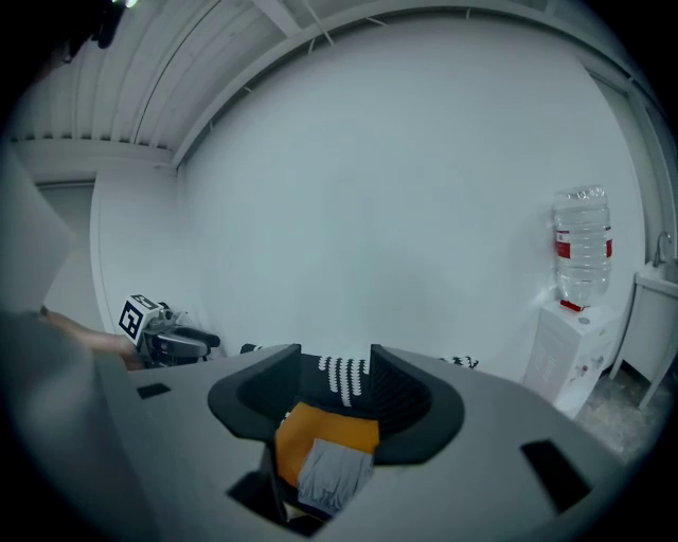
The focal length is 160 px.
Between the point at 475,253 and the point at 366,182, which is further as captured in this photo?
the point at 366,182

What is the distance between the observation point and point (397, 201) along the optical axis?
613mm

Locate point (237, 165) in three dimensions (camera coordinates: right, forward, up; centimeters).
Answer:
(-76.2, 96.3, 78.6)

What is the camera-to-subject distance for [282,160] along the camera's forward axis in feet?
2.628

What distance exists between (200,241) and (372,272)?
1.691 meters

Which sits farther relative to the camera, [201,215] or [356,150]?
[201,215]

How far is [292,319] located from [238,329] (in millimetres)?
700

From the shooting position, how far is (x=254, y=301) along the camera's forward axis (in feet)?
3.485

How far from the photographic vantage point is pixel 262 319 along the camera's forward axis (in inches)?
41.89

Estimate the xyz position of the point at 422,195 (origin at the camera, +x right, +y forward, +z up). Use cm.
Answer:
(33.6, 57.0, 30.1)

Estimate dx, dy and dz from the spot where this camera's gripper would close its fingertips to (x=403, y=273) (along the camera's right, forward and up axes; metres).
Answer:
(0.279, 0.544, 0.036)

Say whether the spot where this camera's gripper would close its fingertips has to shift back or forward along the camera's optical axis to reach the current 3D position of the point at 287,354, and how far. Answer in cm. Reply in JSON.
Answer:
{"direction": "back", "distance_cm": 2.3}

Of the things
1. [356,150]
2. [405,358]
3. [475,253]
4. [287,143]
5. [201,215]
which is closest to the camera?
[405,358]

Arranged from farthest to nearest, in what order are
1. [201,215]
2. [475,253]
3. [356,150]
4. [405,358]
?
1. [201,215]
2. [356,150]
3. [475,253]
4. [405,358]

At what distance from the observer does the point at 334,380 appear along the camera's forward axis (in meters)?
0.782

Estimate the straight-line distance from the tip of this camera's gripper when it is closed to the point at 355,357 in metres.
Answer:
0.823

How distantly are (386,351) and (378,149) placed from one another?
0.790 meters

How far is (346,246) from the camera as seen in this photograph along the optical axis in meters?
0.731

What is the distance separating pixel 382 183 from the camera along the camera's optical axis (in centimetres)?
62.3

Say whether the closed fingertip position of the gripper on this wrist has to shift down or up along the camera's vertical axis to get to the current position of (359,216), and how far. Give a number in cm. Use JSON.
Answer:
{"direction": "up", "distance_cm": 28.9}

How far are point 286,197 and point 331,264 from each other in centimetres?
45.5

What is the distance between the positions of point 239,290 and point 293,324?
544 millimetres

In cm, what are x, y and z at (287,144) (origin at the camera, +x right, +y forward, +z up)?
(-29.9, 77.2, 73.3)

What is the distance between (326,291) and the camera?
80.9 centimetres

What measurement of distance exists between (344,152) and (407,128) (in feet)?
1.003

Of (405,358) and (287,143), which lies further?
(287,143)

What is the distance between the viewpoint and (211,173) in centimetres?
113.0
